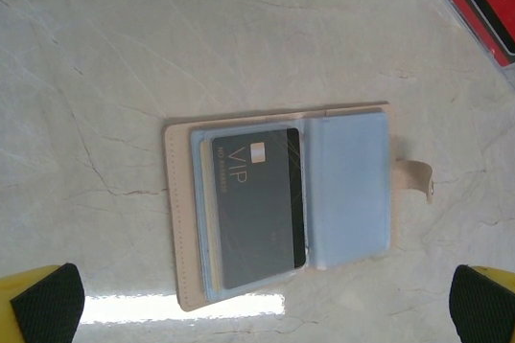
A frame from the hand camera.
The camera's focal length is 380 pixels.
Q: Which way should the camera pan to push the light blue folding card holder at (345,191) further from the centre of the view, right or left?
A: Left
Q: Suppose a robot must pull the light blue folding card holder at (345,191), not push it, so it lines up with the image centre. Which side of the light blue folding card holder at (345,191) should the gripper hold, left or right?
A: Left
